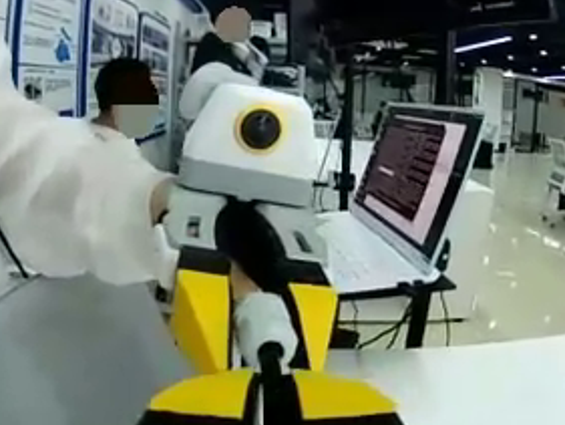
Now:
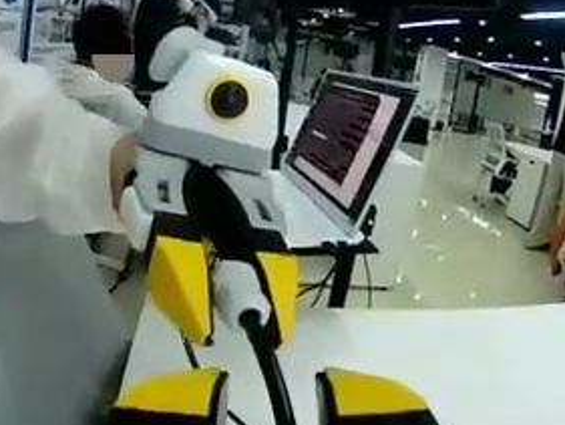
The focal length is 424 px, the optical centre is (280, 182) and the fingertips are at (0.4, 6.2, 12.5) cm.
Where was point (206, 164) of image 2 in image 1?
[243, 199]
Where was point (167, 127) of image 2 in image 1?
[199, 164]
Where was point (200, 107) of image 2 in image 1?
[230, 140]
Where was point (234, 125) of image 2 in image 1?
[268, 156]
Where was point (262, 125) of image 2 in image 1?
[298, 154]
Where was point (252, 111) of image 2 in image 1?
[286, 140]
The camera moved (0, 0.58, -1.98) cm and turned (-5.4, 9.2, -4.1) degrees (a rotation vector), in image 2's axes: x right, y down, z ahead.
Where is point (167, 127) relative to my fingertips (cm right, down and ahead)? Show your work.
Same point in image 1: (199, 164)
Lens distortion: too large to triangulate
Depth ≈ 22.8 cm
Right of the camera ≈ -6.3 cm
Down from the camera ≈ -3.0 cm
From the fingertips = (right, down, depth) - fingertips = (-6.3, -3.0, 22.8) - (0.4, 6.2, 12.5) = (-6.7, -9.2, 10.3) cm
Between the fingers? no
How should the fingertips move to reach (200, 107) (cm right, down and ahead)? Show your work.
Same point in image 1: (230, 140)
Lens distortion: too large to triangulate
Depth ≈ 23.0 cm
Right of the camera ≈ -4.5 cm
Down from the camera ≈ -4.2 cm
From the fingertips = (right, down, depth) - fingertips = (-4.5, -4.2, 23.0) - (0.4, 6.2, 12.5) = (-4.9, -10.4, 10.5) cm
Between the fingers? no
